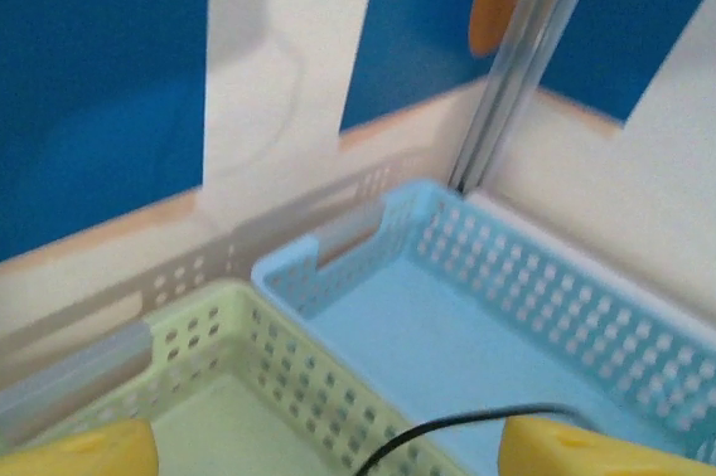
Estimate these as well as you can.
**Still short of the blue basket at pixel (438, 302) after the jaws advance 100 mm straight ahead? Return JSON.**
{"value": true}

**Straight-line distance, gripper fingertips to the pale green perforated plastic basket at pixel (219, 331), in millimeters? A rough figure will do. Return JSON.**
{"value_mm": 227}

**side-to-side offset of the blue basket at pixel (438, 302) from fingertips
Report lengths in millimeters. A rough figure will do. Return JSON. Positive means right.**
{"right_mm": 99}

